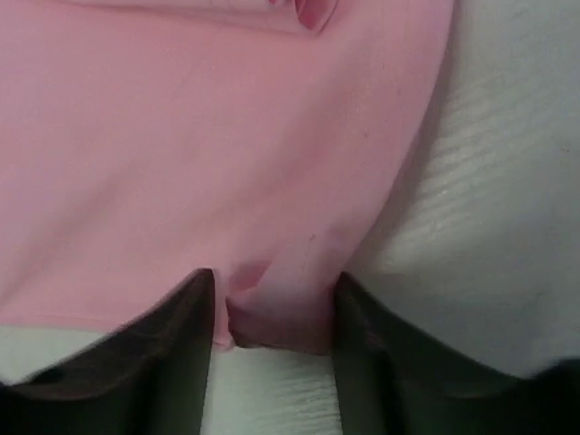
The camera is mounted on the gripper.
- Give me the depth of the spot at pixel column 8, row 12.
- Close to 19.5 centimeters.
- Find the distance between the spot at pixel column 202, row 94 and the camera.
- Roughly 15.8 centimeters.
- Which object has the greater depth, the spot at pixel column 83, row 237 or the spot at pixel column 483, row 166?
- That's the spot at pixel column 83, row 237.
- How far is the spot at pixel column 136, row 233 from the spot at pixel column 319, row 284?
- Around 6.7 centimeters.
